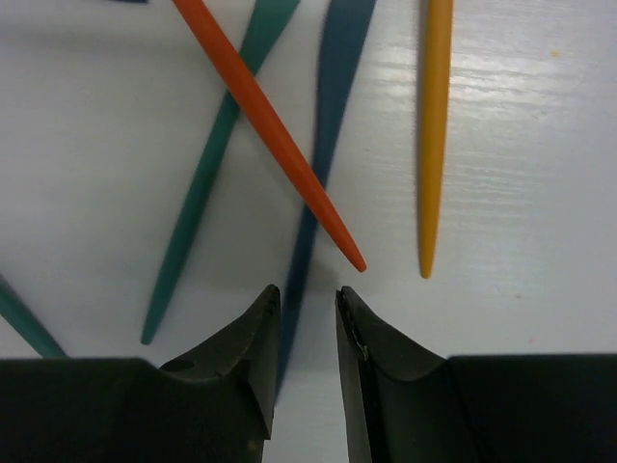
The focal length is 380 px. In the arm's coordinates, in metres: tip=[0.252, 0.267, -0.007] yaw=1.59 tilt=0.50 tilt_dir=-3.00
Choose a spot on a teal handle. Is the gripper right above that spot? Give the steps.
Teal handle: at (15, 313)
Spot straight below the gripper: (309, 284)
Error right in the image ≈ -0.131 m
Error up in the image ≈ -0.015 m
Image right, in the arm's axes = (cos(yaw), sin(yaw)) = (cos(1.59), sin(1.59)) = (-0.019, 1.000)
Image up, in the arm's axes = (-sin(yaw), cos(yaw)) = (-1.000, -0.019)
Move = error right × image right + error up × image up = -0.131 × (-0.019, 1.000) + (-0.015) × (-1.000, -0.019) = (0.017, -0.131) m
New position = tip + move = (0.252, 0.267) + (0.017, -0.131) = (0.269, 0.136) m
Distance to move = √(0.017² + (-0.131)²) = 0.132 m
Lined up (within 0.02 m)? 0.132 ≥ 0.02, so no
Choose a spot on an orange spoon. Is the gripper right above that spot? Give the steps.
Orange spoon: at (241, 82)
Spot straight below the gripper: (309, 284)
Error right in the image ≈ -0.021 m
Error up in the image ≈ 0.077 m
Image right, in the arm's axes = (cos(yaw), sin(yaw)) = (cos(1.59), sin(1.59)) = (-0.019, 1.000)
Image up, in the arm's axes = (-sin(yaw), cos(yaw)) = (-1.000, -0.019)
Move = error right × image right + error up × image up = -0.021 × (-0.019, 1.000) + 0.077 × (-1.000, -0.019) = (-0.077, -0.022) m
New position = tip + move = (0.252, 0.267) + (-0.077, -0.022) = (0.175, 0.245) m
Distance to move = √((-0.077)² + (-0.022)²) = 0.080 m
Lined up (within 0.02 m)? 0.080 ≥ 0.02, so no
